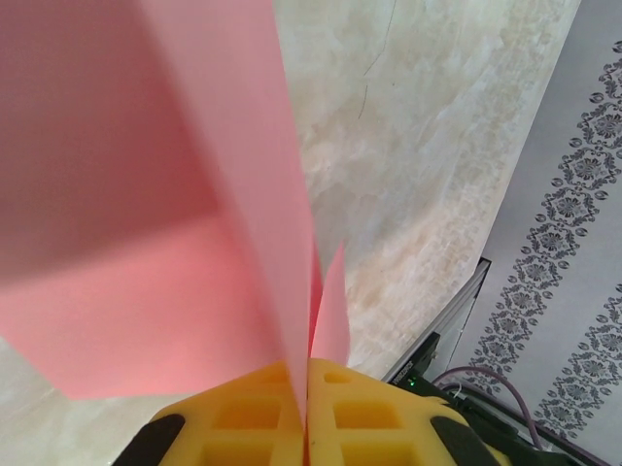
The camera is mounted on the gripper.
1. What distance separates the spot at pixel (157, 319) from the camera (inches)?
4.5 in
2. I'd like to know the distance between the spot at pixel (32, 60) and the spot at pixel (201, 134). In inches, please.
1.5 in
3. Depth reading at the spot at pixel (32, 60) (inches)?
2.7 in
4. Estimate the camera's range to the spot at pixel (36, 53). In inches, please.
2.7 in
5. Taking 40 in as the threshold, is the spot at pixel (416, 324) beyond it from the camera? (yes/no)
no
